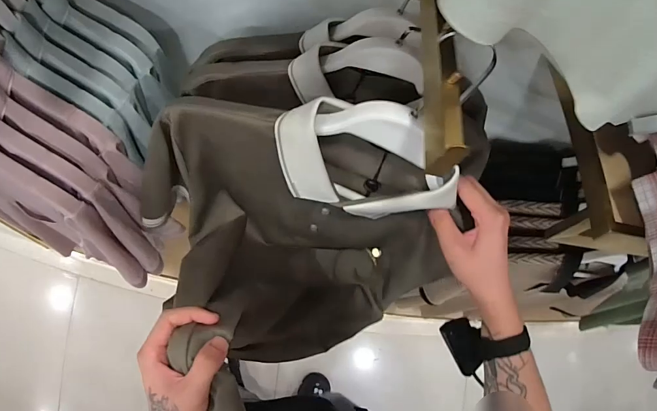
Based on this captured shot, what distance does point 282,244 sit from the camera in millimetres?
607

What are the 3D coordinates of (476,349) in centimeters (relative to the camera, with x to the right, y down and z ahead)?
(16.8, 16.8, 41.7)

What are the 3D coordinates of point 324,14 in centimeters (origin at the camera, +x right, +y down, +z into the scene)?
(-0.5, -27.7, 53.9)

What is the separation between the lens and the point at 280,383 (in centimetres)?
137.9

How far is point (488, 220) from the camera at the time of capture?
1.217ft

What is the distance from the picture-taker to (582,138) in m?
0.408

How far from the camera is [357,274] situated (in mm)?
589

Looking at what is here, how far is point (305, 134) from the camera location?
0.355 metres

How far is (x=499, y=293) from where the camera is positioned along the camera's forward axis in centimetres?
37.9

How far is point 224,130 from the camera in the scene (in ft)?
1.278

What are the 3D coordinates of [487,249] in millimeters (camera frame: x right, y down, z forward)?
(157, 46, 374)

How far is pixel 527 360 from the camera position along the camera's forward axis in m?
0.373
